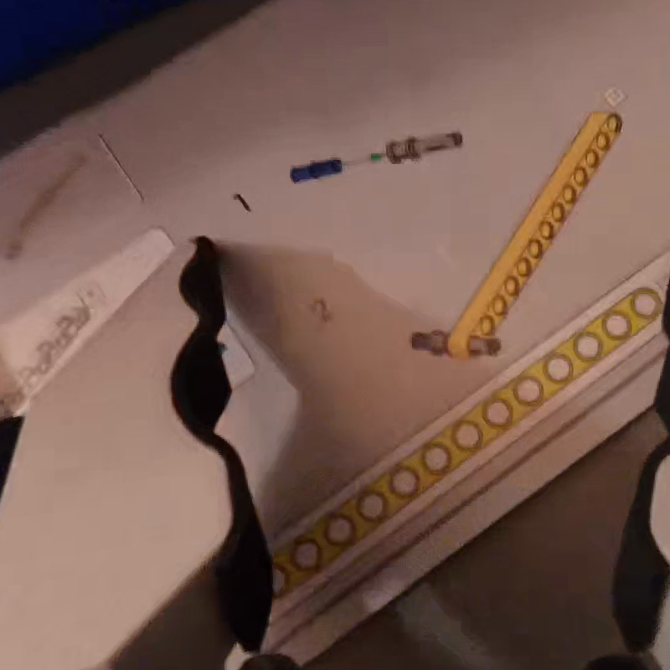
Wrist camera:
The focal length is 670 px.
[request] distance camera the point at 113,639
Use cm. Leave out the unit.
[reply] 6.8
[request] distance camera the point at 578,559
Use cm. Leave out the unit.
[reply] 13.5
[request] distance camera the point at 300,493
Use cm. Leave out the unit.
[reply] 14.4
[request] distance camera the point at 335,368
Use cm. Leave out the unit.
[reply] 14.7
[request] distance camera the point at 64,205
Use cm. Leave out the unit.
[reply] 16.2
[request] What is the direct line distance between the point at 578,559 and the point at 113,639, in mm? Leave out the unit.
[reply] 100
